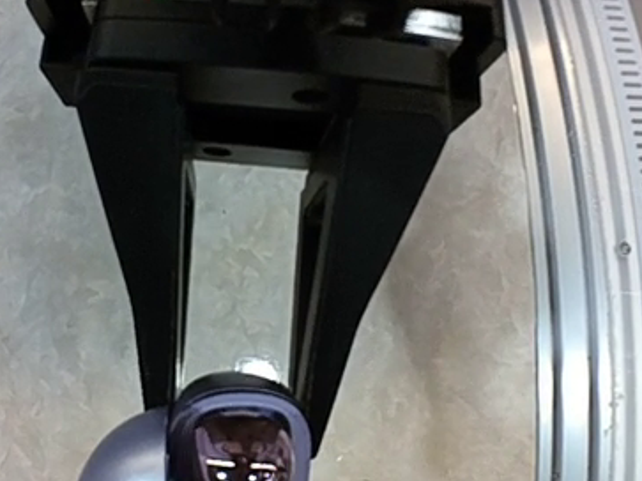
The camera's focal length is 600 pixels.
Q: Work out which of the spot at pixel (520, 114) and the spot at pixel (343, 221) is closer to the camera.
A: The spot at pixel (343, 221)
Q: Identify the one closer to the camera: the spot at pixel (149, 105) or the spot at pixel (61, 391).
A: The spot at pixel (149, 105)
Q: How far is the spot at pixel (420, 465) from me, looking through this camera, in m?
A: About 0.409 metres
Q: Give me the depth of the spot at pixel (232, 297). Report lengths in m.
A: About 0.450 metres
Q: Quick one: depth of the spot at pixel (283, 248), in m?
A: About 0.456 metres
